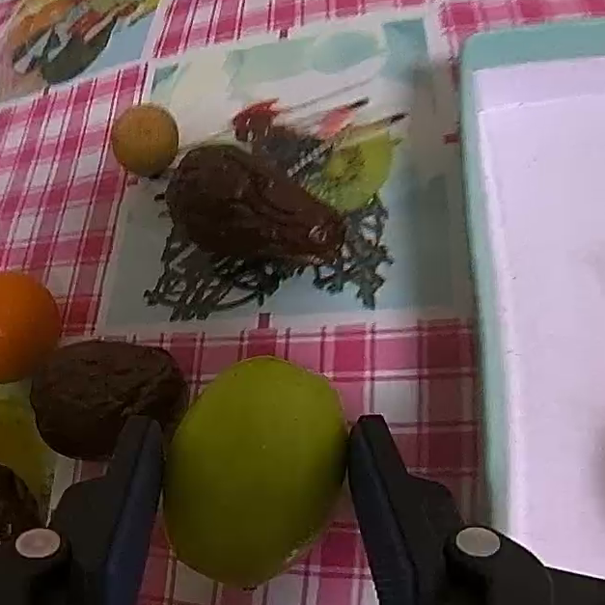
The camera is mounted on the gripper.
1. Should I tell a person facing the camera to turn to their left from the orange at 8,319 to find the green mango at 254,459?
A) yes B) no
A
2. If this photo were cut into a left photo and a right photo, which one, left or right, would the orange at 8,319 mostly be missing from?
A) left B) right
B
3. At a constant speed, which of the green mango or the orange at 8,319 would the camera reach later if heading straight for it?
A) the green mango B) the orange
B
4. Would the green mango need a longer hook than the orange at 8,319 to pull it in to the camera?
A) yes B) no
B
